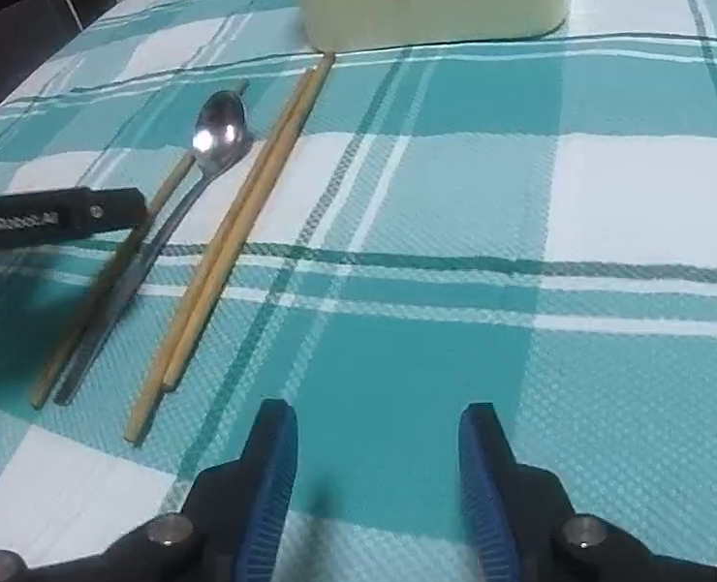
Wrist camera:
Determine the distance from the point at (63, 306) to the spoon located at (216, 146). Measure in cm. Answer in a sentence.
Going straight from the point at (63, 306) to the spoon located at (216, 146) covers 10.6 centimetres.
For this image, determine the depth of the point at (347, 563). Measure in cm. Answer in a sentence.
The camera is separated from the point at (347, 563) by 14.2 centimetres.
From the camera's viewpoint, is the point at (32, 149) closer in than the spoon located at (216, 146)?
No
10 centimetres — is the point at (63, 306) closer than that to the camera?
No
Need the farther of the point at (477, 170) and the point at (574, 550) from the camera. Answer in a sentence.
Comparing how far the point at (477, 170) and the point at (574, 550) are from the camera, the farther is the point at (477, 170).
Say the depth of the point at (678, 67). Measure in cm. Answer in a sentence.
From the viewpoint of this photo, the point at (678, 67) is 24.8 centimetres away.
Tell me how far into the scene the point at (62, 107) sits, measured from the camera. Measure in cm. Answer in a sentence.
From the viewpoint of this photo, the point at (62, 107) is 41.7 centimetres away.
